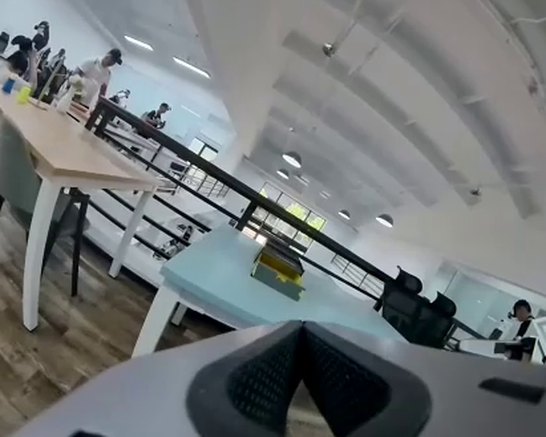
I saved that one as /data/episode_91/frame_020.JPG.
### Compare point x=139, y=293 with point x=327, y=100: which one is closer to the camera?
Point x=139, y=293.

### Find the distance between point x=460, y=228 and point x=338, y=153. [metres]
Close to 4.05 m.

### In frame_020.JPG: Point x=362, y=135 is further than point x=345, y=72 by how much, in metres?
Depth difference is 1.37 m.

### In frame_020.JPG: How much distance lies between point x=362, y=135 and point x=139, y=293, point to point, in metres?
About 5.18 m apart.

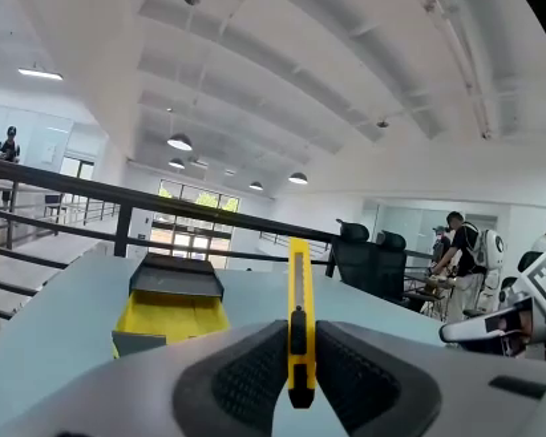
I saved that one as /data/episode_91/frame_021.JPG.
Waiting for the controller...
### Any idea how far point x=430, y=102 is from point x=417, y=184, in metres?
Just about 1.88 m.

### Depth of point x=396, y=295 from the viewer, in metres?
Point x=396, y=295 sits about 1.54 m away.

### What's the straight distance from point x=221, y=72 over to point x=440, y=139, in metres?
Looks like 4.93 m.

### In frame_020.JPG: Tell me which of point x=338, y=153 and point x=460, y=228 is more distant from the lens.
I think point x=338, y=153.

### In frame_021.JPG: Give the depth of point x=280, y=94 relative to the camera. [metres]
It's about 4.05 m away.

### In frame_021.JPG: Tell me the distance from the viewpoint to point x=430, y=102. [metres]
2.67 m.

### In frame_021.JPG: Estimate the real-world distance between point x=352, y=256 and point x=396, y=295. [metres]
Looks like 0.75 m.

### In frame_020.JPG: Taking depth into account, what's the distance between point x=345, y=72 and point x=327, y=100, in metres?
Close to 1.00 m.

